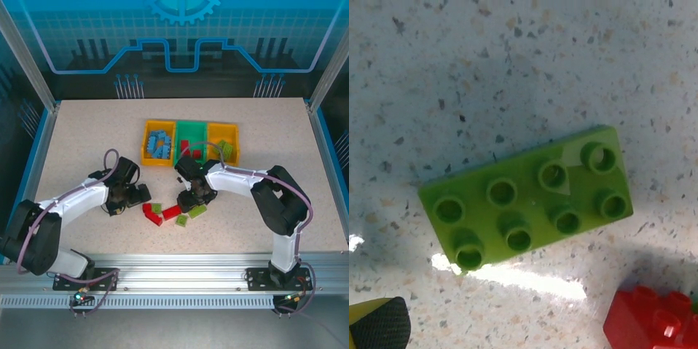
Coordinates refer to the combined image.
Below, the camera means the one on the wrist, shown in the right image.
Could you estimate how far the green lego @ (527, 198) is from the fingertips of the gripper? Use cm. 3.6
Could you estimate how far the red lego @ (665, 343) is from the fingertips of the gripper? Use cm. 3.8
